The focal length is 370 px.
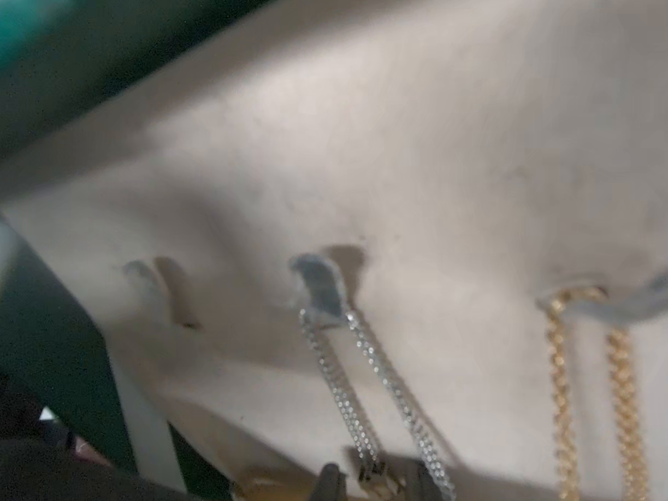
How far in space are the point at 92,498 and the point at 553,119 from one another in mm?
107

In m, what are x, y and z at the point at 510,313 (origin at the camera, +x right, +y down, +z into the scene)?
(0.031, 0.010, 0.060)

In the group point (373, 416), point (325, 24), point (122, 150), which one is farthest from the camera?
point (373, 416)

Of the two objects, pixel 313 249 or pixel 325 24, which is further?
pixel 313 249

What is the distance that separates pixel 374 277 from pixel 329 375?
30 mm

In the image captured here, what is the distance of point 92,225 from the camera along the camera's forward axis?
0.262ft

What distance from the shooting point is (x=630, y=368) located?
0.182 ft

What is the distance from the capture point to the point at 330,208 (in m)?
0.06

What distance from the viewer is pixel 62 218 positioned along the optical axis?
81 mm

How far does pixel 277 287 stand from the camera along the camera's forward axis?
0.08 m

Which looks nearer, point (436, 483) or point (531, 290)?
point (531, 290)

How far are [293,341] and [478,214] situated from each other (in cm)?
5.0

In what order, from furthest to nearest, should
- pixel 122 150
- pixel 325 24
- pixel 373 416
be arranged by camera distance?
pixel 373 416 > pixel 122 150 > pixel 325 24

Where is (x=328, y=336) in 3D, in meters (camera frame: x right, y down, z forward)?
(-0.001, 0.018, 0.082)

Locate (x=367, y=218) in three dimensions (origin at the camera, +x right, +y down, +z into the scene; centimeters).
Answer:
(0.6, -0.5, 6.2)

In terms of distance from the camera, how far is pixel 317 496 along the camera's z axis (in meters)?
0.08

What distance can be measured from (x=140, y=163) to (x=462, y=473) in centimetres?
9.1

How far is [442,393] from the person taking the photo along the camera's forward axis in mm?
76

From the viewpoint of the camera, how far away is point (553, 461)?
72mm

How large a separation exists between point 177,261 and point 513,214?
0.207 ft

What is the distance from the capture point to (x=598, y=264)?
5.0 centimetres

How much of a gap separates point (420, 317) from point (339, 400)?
0.03 meters
